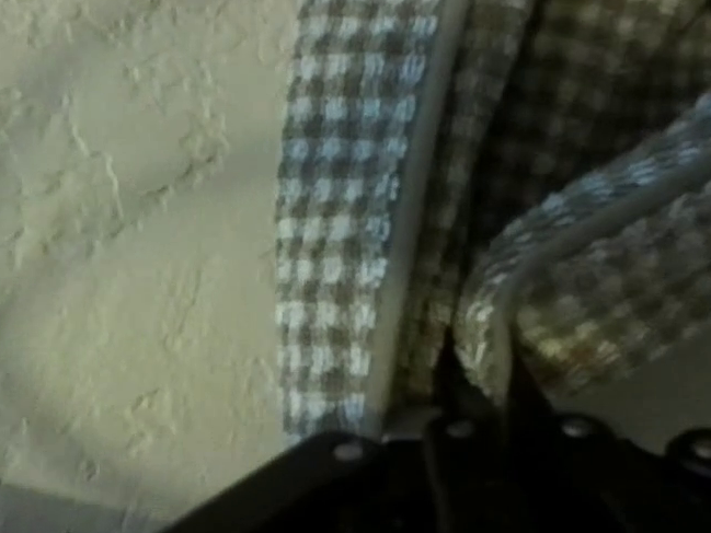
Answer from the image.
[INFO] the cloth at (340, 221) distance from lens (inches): 6
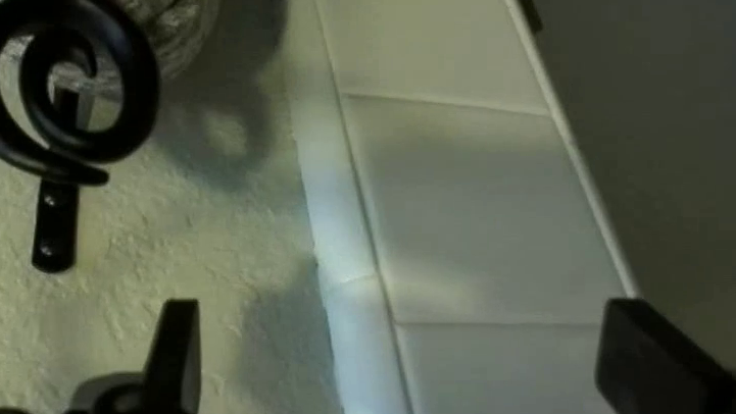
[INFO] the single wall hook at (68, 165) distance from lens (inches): 7
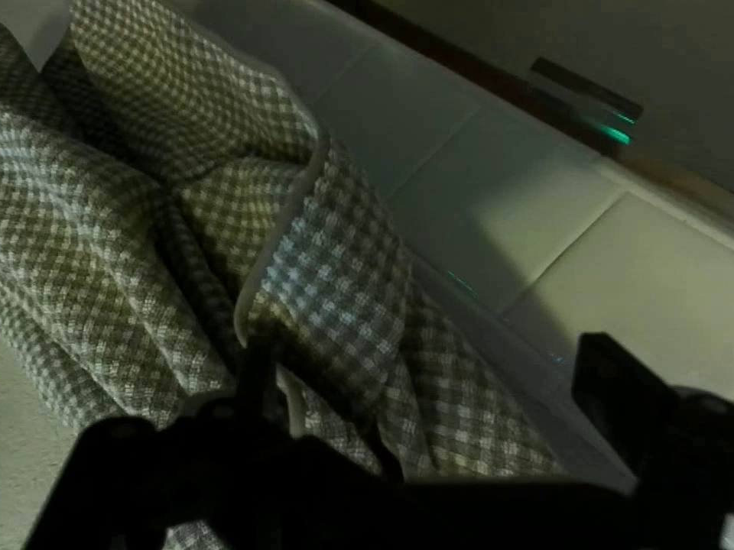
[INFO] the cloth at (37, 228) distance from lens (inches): 10
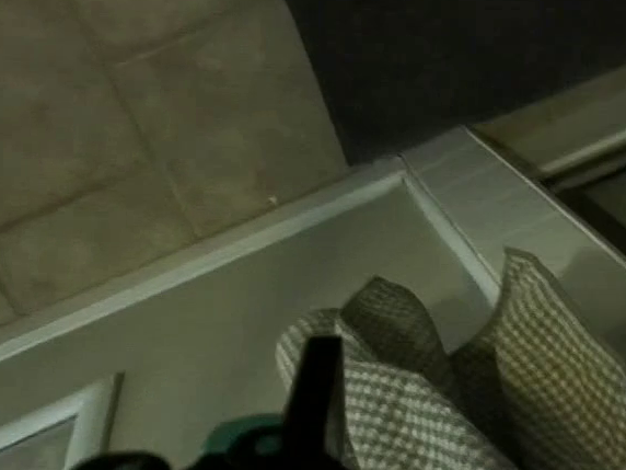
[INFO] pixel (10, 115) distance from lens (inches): 50
